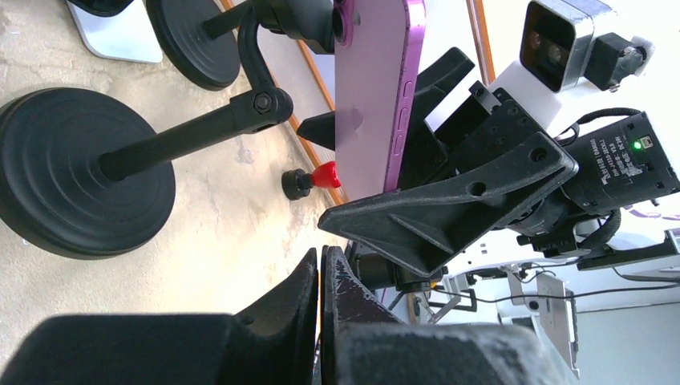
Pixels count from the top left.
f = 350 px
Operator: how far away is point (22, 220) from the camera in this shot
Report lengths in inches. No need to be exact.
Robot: 7 inches
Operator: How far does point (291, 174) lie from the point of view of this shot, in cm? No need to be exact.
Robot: 46 centimetres
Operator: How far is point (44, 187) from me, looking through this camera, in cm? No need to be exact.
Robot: 19 centimetres
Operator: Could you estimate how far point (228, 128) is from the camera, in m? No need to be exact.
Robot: 0.18 metres
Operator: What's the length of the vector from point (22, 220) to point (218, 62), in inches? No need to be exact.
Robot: 9 inches
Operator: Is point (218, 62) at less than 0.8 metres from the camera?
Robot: yes
